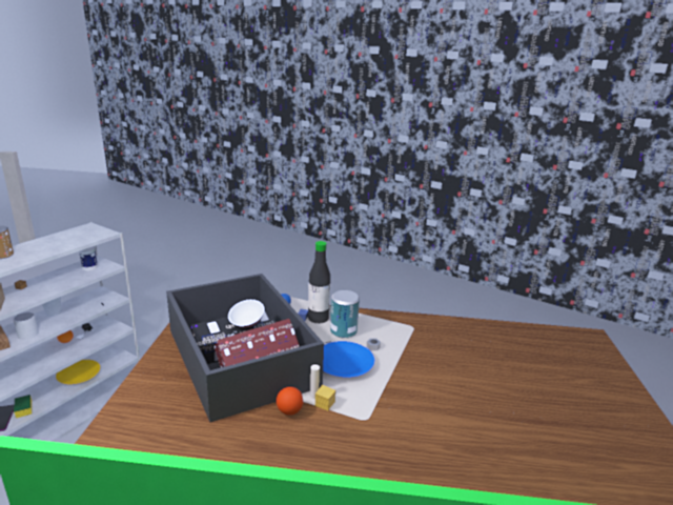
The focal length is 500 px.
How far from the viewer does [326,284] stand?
135.4 centimetres

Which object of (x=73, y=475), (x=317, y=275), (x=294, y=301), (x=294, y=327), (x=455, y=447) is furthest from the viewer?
(x=294, y=301)

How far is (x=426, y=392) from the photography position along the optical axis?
114.4cm

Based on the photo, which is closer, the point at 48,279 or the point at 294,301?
the point at 294,301

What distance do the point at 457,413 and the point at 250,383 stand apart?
451 millimetres

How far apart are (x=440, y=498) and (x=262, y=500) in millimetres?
262

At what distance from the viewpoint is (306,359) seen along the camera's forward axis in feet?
3.576

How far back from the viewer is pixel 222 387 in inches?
39.75

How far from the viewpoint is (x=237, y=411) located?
3.450 ft

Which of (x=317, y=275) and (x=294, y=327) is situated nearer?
(x=294, y=327)

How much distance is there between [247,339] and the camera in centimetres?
110.9

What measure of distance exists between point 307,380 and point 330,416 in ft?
0.319

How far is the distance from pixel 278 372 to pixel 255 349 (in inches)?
3.15

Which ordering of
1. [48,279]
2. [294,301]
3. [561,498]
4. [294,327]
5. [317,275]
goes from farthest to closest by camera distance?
[48,279] > [294,301] > [317,275] > [294,327] > [561,498]

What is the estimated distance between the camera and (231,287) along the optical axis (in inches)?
53.50

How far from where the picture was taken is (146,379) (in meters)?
1.146

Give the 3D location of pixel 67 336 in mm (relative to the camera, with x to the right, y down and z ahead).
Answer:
(-1180, 367, 2197)

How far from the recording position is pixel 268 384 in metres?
1.065

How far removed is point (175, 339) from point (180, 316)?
0.441ft

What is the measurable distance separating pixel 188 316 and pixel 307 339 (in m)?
0.372

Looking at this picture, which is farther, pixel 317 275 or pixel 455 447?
pixel 317 275

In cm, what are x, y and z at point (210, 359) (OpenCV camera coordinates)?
(-30.0, 25.5, 119.5)

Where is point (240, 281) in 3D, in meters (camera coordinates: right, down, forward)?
(-0.262, 0.079, 1.364)
